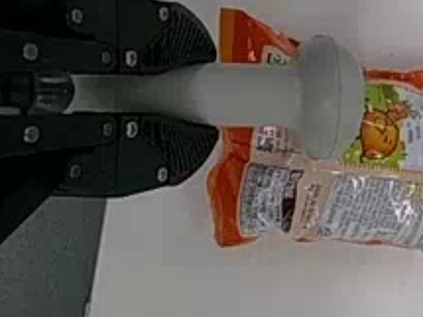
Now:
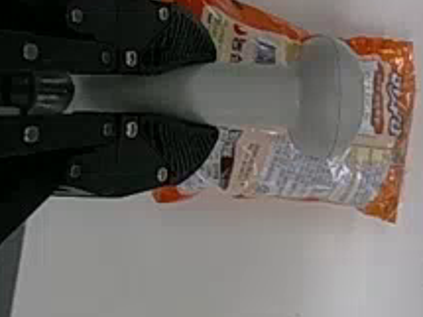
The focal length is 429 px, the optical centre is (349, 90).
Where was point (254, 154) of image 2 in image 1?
[316, 195]
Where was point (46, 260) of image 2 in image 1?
[111, 305]
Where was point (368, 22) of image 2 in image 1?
out of view
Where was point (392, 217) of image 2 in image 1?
out of view
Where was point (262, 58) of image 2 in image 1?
hidden
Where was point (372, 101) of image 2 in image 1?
out of view
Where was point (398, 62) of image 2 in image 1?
out of view
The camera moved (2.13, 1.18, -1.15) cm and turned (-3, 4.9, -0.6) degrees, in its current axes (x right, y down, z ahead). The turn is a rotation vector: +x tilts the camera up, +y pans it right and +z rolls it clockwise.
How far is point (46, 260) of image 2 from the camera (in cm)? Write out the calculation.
Match in image 1: (111, 305)
Lens distortion: small
With the camera's turn undone = (111, 305) rotated by (3, -4.9, 0.6) degrees = (65, 285)
Parallax in y = 285 - 260 = 25 px
Pixels from centre = 285 - 90 = 195 px
Depth = (focal length × move down - pixels from centre × move ahead) / parallax = (429 × 1.18 - 195 × (-1.15)) / 25 = (506.22 - (-224.25)) / 25 = 730.47 / 25 = 29.2 cm
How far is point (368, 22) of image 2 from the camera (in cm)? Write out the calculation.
Match in image 1: out of view, so can't triangulate
Depth by eye ≈ 42.4 cm
